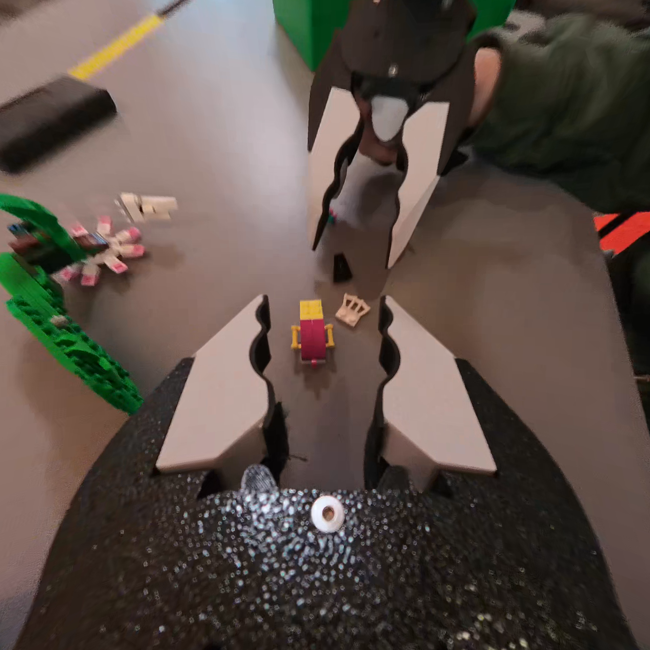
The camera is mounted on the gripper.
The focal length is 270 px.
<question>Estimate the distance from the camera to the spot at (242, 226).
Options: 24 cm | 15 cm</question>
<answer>24 cm</answer>
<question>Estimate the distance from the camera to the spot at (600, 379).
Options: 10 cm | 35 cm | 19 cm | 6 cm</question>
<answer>19 cm</answer>
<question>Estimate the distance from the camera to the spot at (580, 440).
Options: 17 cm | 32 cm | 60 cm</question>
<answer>17 cm</answer>
